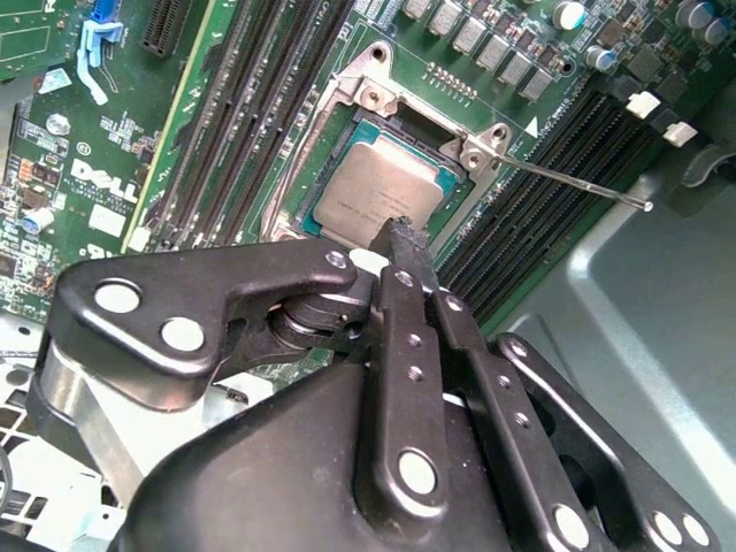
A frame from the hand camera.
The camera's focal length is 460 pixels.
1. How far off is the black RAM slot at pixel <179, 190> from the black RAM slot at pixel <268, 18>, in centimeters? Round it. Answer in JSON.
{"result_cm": 7}
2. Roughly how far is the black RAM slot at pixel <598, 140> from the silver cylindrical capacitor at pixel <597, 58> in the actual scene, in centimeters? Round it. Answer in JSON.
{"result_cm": 3}
